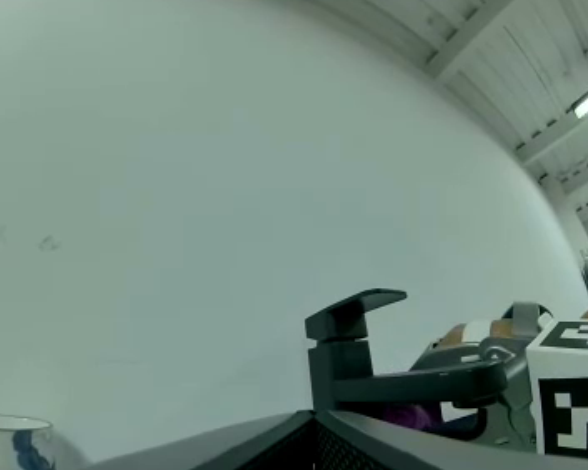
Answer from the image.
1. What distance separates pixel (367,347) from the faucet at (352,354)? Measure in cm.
1.6 centimeters
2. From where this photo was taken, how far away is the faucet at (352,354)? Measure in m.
0.178 meters
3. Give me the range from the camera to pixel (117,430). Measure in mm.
141 millimeters
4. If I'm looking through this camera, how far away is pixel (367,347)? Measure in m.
0.185 meters
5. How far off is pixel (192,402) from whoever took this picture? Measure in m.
0.177 meters
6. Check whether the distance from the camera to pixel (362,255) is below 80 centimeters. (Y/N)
Y
